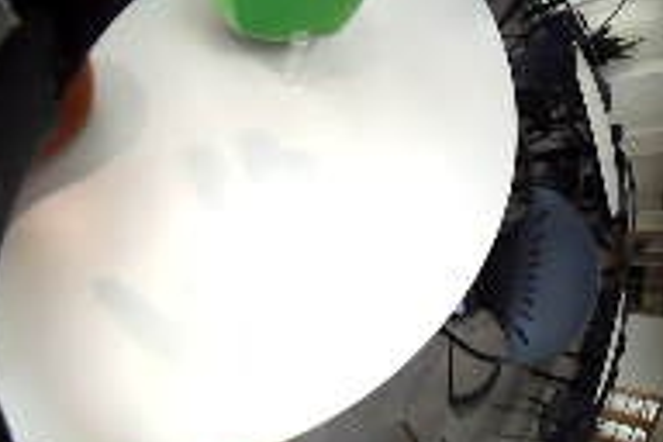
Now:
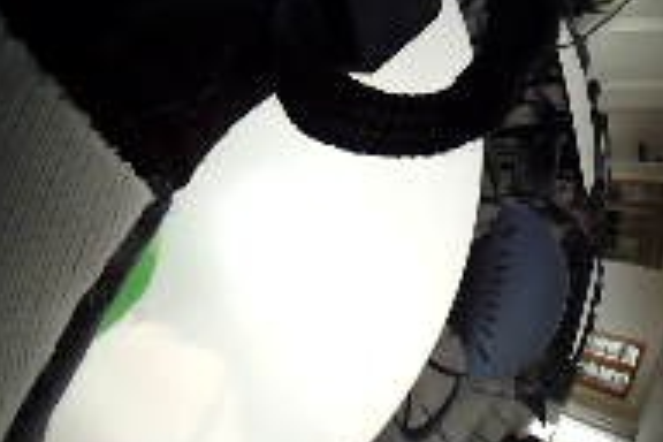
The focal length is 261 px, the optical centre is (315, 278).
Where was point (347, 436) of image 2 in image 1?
[429, 278]
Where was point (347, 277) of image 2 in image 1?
[432, 124]
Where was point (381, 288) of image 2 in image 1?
[454, 146]
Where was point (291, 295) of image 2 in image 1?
[399, 115]
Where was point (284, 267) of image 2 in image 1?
[395, 98]
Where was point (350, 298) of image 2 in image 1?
[435, 139]
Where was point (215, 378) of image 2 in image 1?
[343, 144]
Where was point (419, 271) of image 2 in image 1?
[478, 152]
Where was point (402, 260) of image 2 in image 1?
[466, 136]
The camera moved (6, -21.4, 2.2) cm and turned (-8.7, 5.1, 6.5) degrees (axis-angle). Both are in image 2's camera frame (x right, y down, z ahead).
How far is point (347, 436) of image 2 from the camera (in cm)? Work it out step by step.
Same point in image 1: (429, 278)
Lens distortion: too large to triangulate
Depth ≈ 24.1 cm
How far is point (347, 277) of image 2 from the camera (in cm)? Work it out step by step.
Same point in image 1: (432, 124)
Lens distortion: too large to triangulate
Depth ≈ 20.0 cm
